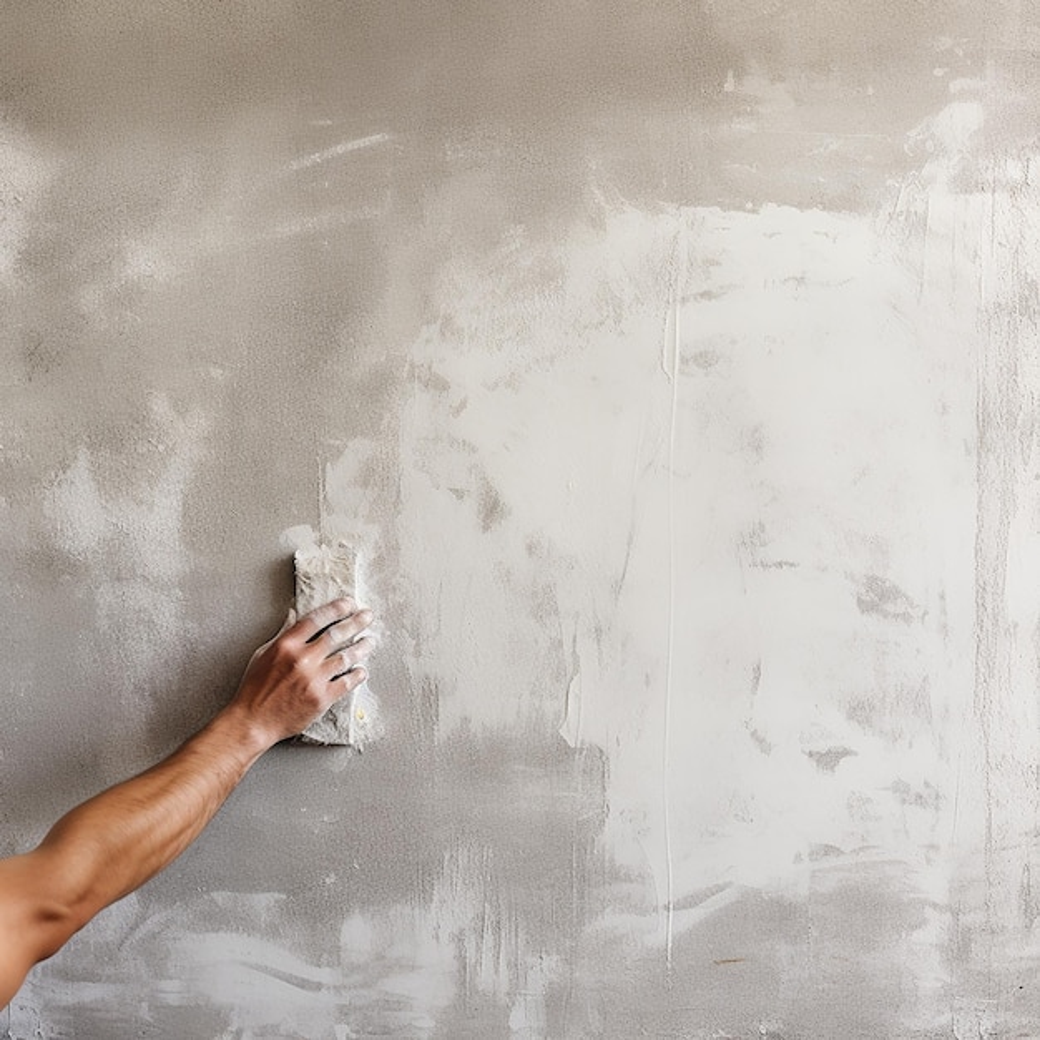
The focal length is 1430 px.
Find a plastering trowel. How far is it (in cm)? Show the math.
Position in the image: (313, 593)
Edges: (321, 545), (351, 746)
Apparent size = √((351 - 321)² + (746 - 545)²) = 203 px
Physical size ≈ 19.5 cm
Distance = focal length × physical size / apparent size = 1430 × 19.5 / 203 = 137.4 cm
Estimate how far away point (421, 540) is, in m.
1.368
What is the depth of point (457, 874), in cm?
138.5
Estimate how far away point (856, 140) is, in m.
1.330
